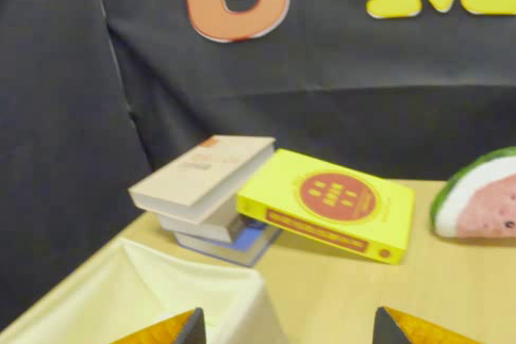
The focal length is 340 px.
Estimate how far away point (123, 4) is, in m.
0.894
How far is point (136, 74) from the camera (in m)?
0.972
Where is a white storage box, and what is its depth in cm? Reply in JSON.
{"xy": [134, 285], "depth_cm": 34.7}
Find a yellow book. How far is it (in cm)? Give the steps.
Location: (333, 203)
Endpoints: (251, 178), (410, 229)
Span in the image = √((410 − 251)² + (229 − 178)²) = 167 px
True span ≈ 26.2 cm
Distance from the camera = focal length × true span ÷ span in the image = 340 × 26.2 ÷ 167 = 53.3 cm
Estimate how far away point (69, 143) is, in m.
0.886
